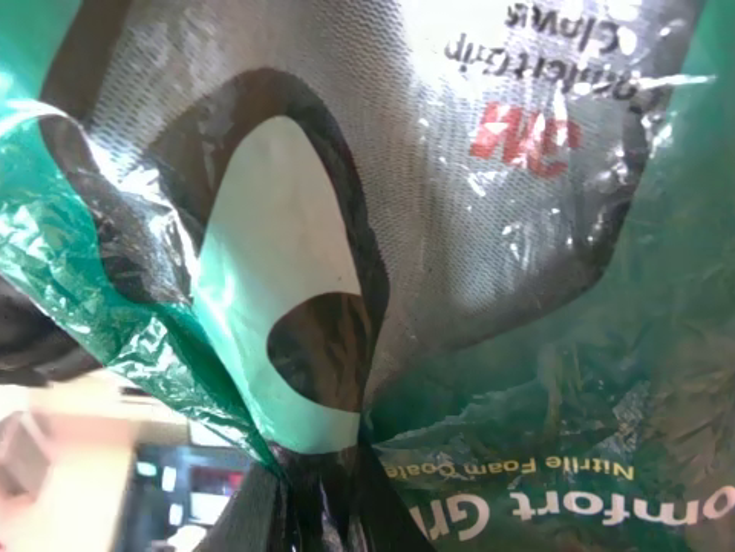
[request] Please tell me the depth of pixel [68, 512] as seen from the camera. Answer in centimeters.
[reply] 160 centimeters
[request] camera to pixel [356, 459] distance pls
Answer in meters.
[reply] 0.08 meters
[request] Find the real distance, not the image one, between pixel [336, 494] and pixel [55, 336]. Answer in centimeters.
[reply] 27 centimeters
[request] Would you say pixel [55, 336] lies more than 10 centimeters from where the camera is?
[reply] Yes
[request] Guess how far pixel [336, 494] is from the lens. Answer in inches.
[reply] 3 inches
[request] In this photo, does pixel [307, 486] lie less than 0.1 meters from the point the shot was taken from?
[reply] Yes
